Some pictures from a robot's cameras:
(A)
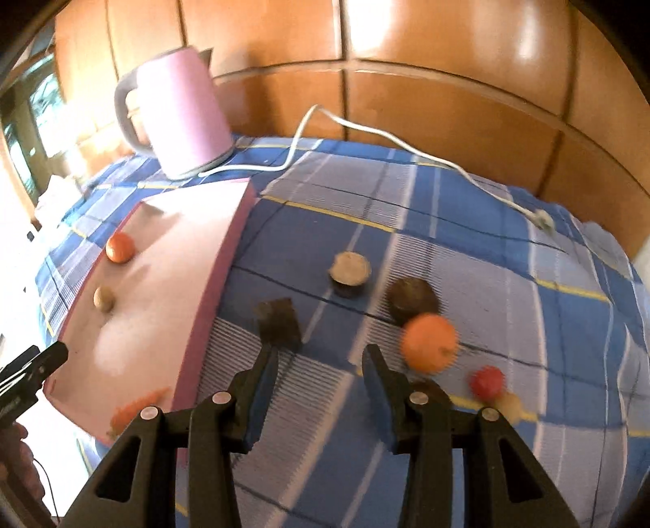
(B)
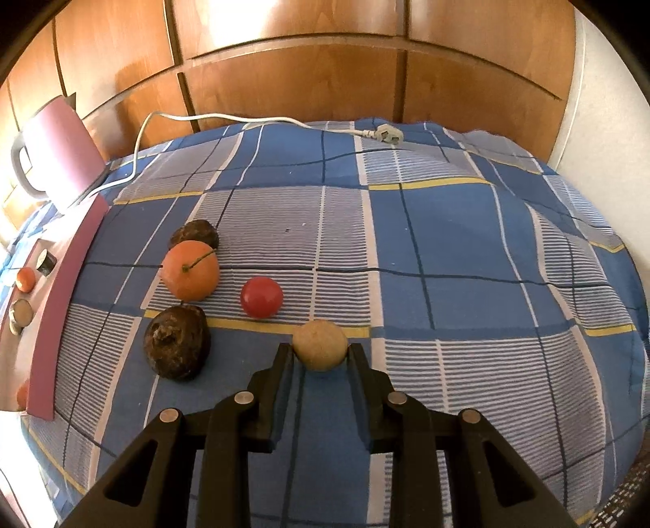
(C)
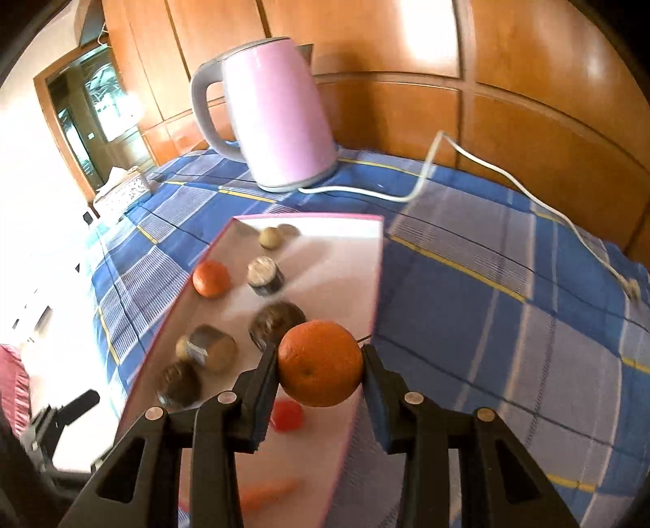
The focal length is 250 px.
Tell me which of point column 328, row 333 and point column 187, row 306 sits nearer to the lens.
point column 328, row 333
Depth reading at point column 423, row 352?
approx. 18.4 cm
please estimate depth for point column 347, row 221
approx. 25.6 cm
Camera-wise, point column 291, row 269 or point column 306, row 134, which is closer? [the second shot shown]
point column 291, row 269
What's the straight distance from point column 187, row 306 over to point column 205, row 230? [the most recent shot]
approx. 16.4 cm
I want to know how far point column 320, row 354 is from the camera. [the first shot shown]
approx. 17.5 cm
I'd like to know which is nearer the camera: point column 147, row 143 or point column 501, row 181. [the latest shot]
point column 501, row 181
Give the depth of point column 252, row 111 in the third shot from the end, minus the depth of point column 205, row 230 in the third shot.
7.5 cm
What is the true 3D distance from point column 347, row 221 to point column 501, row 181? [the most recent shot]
approx. 27.9 cm
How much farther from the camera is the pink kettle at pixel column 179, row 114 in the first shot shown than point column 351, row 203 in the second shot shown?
6.4 cm
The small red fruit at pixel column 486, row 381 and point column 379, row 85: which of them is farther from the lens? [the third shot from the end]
point column 379, row 85
